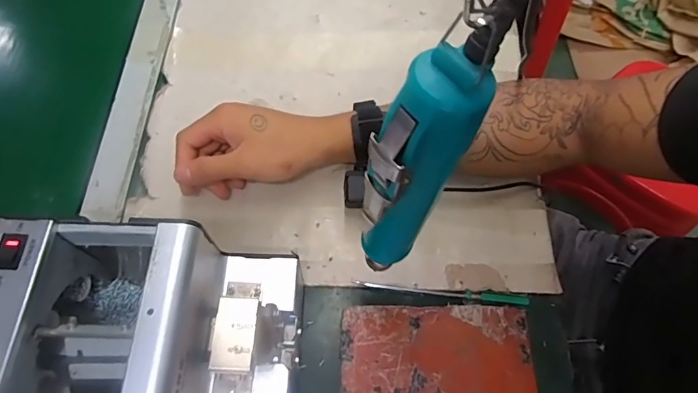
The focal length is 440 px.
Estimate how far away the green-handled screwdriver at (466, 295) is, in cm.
37.9
